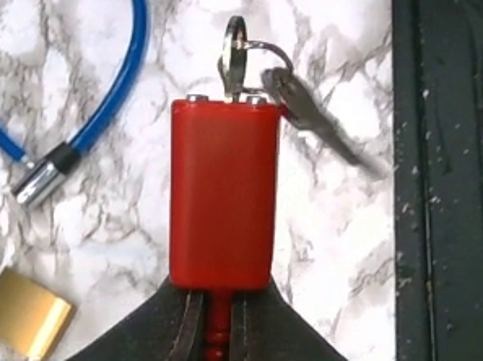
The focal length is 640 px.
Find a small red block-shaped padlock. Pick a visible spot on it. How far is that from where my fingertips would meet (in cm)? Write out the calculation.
Where the fingertips would meet: at (225, 262), depth ~ 14.9 cm
Small red block-shaped padlock: at (225, 142), depth ~ 10.1 cm
Ahead = object depth - fingertip depth = 10.1 - 14.9 = -4.8 cm
Right of the fingertips ~ 0.2 cm
Down from the fingertips ~ -2.5 cm
Straight-line distance = sqrt(ahead**2 + right**2 + down**2) = sqrt((-4.8)**2 + 0.2**2 + (-2.5)**2) = 5.4 cm
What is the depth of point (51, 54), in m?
0.568
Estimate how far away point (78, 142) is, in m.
0.523
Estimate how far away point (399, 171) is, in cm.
50.5
